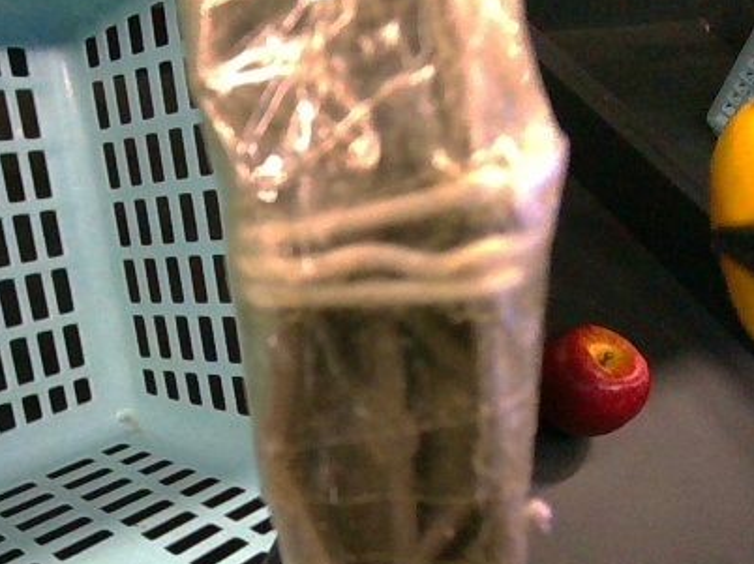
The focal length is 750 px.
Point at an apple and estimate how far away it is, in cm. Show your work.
Location: (595, 385)
Edges: (595, 325), (595, 435)
Size in pixels = 435 − 325 = 110 px
Actual size ≈ 8.8 cm
Distance from the camera = focal length × actual size ÷ size in pixels = 750 × 8.8 ÷ 110 = 60.0 cm
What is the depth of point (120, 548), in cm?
27.5
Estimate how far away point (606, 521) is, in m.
0.544
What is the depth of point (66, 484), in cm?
31.8
